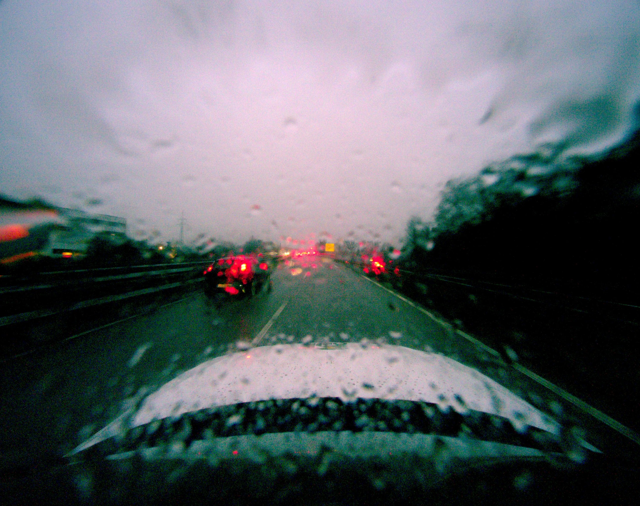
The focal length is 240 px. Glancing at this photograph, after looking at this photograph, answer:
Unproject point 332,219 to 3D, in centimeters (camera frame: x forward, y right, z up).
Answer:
(6903, 226, 920)

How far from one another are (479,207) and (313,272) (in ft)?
142

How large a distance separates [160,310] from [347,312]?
5066 mm

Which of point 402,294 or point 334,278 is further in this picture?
point 334,278

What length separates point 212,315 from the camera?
21.7 ft

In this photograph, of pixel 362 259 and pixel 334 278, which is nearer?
pixel 334 278

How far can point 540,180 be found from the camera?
74.0ft

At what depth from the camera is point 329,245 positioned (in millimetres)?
69636

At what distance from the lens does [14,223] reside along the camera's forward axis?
6344 cm

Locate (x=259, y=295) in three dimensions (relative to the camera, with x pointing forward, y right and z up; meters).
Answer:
(8.41, -2.29, -1.51)

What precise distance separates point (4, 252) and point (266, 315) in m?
25.5

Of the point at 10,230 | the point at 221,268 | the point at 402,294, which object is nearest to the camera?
the point at 221,268

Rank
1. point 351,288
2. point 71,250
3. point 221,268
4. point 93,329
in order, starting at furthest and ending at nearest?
1. point 71,250
2. point 351,288
3. point 221,268
4. point 93,329

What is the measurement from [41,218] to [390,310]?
10354 centimetres

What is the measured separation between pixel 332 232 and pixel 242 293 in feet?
206

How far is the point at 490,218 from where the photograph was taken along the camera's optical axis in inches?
1526

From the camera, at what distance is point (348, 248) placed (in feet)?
228

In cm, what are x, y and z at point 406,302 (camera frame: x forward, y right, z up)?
(736, 251, -154)

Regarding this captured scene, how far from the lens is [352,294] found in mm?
8620

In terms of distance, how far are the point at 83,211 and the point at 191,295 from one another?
100047mm

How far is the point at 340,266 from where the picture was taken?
6936cm

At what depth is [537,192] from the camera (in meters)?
24.3
